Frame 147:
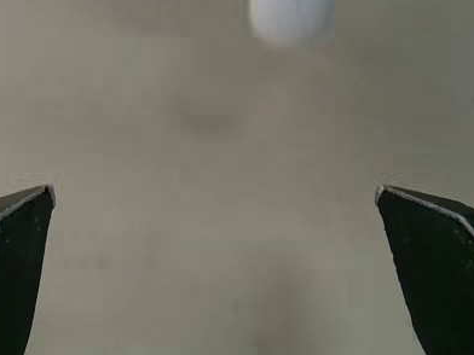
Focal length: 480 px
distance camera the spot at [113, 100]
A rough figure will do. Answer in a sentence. It's 6 inches away.
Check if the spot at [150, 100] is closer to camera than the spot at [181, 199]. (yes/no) no
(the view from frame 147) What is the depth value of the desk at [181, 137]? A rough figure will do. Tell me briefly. Approximately 6 inches.
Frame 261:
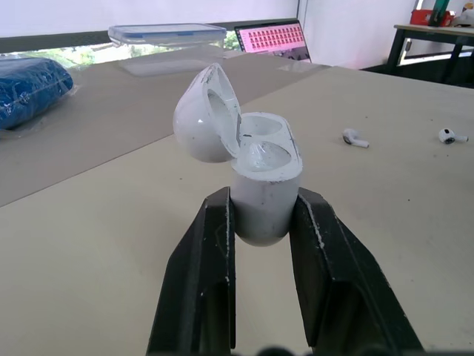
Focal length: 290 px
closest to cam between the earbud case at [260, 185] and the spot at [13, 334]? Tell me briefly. Closer: the earbud case at [260, 185]
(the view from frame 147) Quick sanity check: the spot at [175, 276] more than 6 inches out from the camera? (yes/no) no
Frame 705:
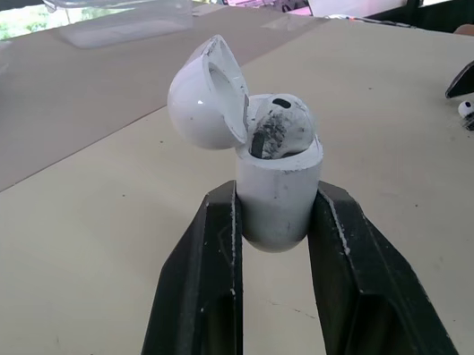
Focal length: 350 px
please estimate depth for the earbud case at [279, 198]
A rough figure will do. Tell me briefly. Around 3 inches.
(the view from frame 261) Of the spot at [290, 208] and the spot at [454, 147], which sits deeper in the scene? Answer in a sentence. The spot at [454, 147] sits farther back.
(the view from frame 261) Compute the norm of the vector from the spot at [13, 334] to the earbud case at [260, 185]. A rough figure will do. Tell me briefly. Roughly 5 inches in a straight line.
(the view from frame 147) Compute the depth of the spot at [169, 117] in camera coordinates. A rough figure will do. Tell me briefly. Estimated at 6 inches.
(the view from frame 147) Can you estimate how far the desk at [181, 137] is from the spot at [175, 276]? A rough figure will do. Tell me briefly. roughly 2 inches
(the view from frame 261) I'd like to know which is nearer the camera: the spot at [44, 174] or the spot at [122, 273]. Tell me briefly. The spot at [122, 273], I think.
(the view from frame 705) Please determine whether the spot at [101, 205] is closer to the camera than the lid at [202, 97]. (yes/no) no
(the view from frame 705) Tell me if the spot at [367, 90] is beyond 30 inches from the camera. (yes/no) no
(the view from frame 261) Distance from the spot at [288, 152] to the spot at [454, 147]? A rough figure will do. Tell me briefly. About 12 inches, straight-line.
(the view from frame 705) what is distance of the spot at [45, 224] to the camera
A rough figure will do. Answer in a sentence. I'd say 8 inches.
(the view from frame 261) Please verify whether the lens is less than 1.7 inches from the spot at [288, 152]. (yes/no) no
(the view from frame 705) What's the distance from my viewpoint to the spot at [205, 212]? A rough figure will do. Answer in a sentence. The depth is 3 inches.
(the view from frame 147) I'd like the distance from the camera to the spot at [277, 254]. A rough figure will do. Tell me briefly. Somewhere near 5 inches.
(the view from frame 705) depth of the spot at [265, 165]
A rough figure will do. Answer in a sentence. Its depth is about 3 inches.
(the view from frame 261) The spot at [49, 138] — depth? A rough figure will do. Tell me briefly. 11 inches from the camera.
